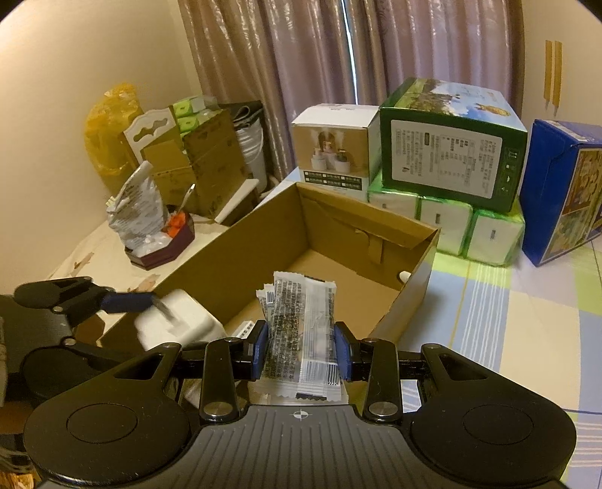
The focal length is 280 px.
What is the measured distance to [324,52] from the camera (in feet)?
3.63

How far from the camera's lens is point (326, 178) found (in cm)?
47.7

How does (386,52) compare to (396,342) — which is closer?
(396,342)

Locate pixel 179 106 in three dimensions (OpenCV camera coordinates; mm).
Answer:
(-602, -762, 1152)

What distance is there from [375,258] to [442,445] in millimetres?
336

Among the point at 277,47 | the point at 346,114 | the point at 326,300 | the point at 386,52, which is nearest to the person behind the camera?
the point at 326,300

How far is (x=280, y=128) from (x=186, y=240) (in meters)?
0.89

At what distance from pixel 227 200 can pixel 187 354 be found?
1.29 metres

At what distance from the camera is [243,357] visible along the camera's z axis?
95 millimetres

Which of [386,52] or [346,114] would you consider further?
[386,52]

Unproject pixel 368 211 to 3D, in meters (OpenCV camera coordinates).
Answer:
(0.081, -0.057, 0.327)

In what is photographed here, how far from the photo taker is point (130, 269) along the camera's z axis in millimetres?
984

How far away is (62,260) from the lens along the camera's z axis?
3.803 feet

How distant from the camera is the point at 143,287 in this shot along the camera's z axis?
891 millimetres

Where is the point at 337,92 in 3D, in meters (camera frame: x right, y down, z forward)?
(0.192, -0.862, 1.261)

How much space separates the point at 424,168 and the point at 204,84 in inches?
68.59

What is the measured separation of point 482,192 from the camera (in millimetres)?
319

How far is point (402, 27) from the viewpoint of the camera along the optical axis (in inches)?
34.23

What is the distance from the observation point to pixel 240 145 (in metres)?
1.34

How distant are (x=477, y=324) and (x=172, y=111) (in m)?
1.56

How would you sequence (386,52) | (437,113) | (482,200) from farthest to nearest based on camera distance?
(386,52) > (482,200) > (437,113)

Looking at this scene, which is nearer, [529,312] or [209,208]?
[529,312]

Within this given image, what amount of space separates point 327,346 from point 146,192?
3.596 feet
